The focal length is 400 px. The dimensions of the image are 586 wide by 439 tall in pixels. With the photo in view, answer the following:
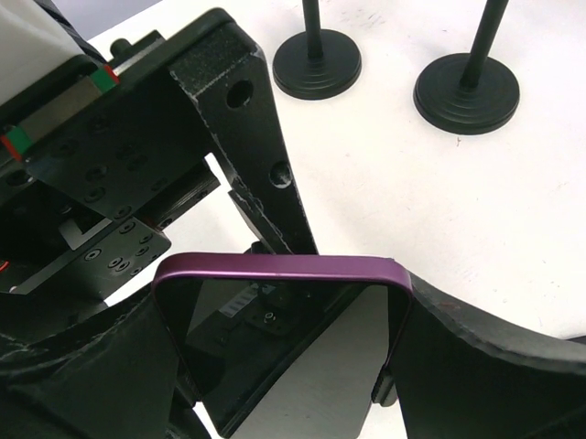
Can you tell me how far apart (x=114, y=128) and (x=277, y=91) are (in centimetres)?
42.6

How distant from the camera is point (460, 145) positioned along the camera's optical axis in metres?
0.43

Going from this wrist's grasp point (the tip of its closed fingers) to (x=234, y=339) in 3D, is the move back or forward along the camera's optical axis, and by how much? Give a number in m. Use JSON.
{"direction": "back", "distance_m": 0.026}

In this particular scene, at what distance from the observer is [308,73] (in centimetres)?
48.9

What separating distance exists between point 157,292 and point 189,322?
14 mm

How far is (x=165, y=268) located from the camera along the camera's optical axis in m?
0.11

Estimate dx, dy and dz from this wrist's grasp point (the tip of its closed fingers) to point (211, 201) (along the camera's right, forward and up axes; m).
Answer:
(-0.085, 0.284, 0.039)

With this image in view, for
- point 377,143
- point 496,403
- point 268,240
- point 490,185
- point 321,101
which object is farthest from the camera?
point 321,101

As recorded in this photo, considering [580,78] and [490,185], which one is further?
[580,78]

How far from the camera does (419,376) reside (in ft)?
0.34

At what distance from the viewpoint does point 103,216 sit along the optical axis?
0.453 ft

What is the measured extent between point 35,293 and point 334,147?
0.36 metres

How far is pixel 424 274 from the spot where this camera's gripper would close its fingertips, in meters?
0.25

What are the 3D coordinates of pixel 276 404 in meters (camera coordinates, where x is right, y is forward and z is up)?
(-0.007, 0.150, -0.071)

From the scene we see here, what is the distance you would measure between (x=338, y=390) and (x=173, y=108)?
11.5 centimetres

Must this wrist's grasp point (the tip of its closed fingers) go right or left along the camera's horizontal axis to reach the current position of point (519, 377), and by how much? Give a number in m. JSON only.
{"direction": "right", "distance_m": 0.039}

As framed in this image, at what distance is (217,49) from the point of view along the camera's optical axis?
3.71 inches

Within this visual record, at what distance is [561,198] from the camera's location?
38.7 centimetres

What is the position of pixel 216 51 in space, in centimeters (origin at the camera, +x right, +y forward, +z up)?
(-1.8, 9.4, 4.0)

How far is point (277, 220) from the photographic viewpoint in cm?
13.5

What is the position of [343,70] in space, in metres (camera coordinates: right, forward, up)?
(0.062, 0.485, 0.182)

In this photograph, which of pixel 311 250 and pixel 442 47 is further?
pixel 442 47

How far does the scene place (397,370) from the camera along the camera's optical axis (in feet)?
0.41

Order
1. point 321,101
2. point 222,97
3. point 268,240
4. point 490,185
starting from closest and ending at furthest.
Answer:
point 222,97
point 268,240
point 490,185
point 321,101

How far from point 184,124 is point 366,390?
0.381 ft

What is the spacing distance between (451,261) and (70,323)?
0.33m

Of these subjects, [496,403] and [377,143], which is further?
[377,143]
